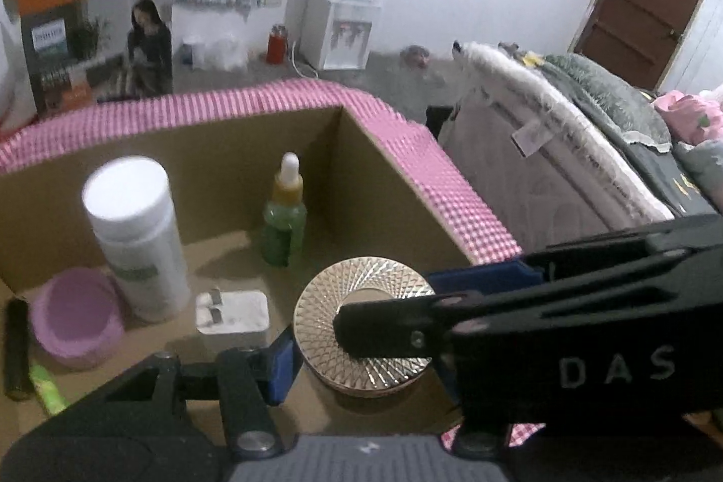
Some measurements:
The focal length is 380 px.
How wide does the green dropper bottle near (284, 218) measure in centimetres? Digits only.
3.0
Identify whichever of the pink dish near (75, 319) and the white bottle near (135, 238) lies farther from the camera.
pink dish
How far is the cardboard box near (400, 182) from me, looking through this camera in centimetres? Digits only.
23.5
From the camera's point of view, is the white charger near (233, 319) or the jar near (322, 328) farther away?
white charger
